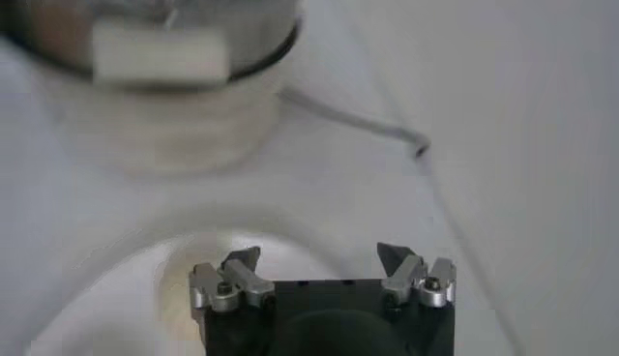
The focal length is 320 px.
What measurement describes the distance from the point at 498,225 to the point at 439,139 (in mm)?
167

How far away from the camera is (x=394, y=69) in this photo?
63.3cm

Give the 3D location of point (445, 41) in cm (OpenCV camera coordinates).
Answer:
(31.1, -33.1, 73.6)

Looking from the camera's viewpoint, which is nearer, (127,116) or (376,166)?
(127,116)

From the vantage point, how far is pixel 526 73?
732mm

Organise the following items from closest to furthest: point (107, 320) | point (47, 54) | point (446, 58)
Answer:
point (47, 54) → point (107, 320) → point (446, 58)

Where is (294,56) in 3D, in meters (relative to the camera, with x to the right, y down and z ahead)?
(-0.031, -0.230, 0.577)

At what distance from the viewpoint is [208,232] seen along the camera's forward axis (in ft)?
1.096

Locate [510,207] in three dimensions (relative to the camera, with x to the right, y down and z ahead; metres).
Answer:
(0.315, 0.038, 0.501)

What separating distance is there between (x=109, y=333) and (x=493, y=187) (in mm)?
546

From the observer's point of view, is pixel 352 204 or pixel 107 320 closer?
pixel 107 320

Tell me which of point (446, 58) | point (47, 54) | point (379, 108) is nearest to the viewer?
point (47, 54)

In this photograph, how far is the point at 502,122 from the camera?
0.623 metres

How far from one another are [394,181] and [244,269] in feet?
1.126

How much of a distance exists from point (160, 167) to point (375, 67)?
0.444 metres

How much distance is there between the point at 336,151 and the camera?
47.5 cm

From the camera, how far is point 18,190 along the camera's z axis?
33.3 cm

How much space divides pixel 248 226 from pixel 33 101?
314 millimetres

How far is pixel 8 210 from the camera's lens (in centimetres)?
32.0

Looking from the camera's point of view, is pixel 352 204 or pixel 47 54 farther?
pixel 352 204

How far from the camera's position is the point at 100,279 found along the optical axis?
0.282 metres

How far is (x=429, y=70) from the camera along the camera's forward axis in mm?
663

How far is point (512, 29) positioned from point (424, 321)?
862mm
